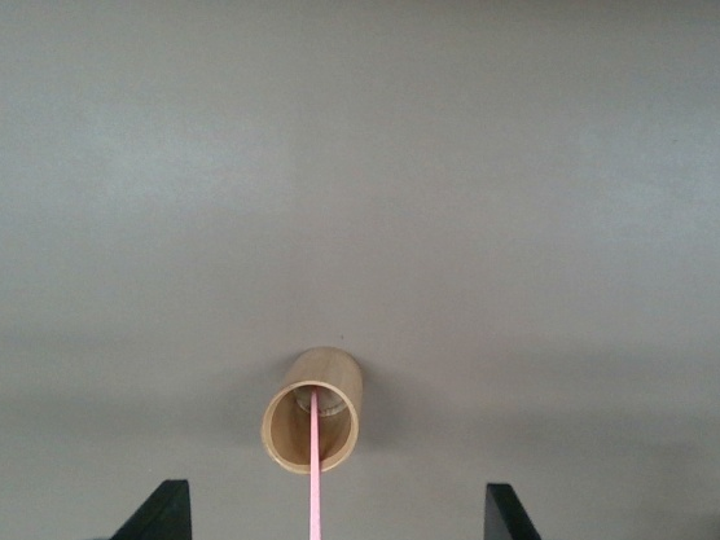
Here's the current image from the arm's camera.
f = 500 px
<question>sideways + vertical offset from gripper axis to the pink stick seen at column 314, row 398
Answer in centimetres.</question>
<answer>You'd move 4.6 cm left and 6.0 cm down.</answer>
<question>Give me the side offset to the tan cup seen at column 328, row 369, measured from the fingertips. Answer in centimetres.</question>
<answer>2.9 cm left, more or less.</answer>
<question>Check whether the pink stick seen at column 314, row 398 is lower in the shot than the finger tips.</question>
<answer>No.</answer>
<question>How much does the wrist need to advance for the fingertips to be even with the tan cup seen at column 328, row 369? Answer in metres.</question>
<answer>Close to 0.284 m.</answer>
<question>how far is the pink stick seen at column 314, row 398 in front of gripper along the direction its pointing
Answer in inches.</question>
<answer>12.5 in from the fingertips.</answer>
